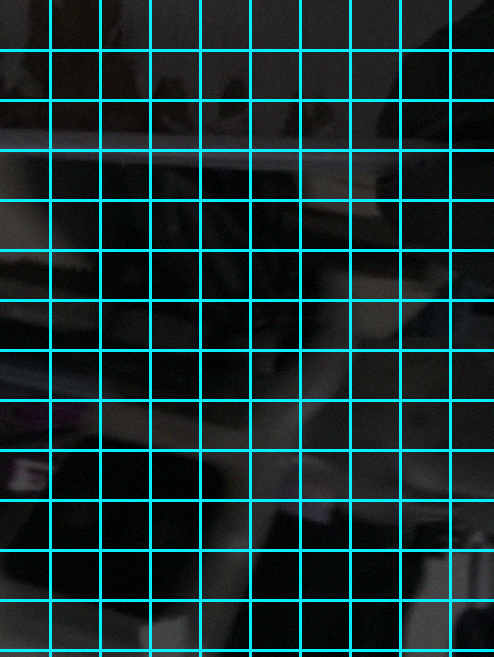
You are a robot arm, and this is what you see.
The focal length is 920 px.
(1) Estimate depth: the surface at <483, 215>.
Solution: The depth is 7.0 centimetres.
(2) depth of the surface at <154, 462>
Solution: Approximately 19.9 centimetres.
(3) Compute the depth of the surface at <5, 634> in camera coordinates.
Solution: Depth: 18.8 centimetres.
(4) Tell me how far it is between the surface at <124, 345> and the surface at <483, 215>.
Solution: Around 13.8 centimetres.
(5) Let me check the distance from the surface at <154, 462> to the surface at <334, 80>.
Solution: Around 11.4 centimetres.
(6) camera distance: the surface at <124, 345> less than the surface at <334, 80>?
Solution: No.
